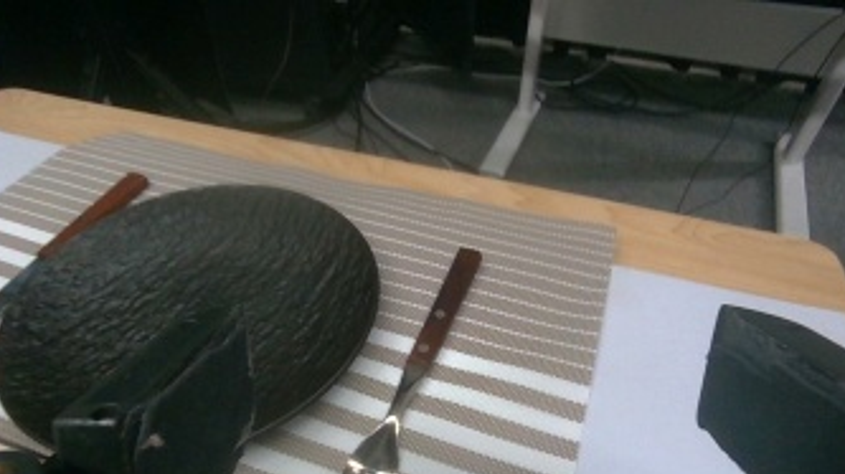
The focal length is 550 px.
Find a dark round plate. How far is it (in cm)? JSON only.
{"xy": [216, 247], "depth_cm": 35.6}
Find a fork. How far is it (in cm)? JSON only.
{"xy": [371, 472], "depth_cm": 26.3}
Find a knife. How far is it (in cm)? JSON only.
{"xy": [130, 183], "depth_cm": 41.0}
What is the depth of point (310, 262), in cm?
34.3
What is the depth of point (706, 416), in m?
0.094
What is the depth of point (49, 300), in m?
0.317
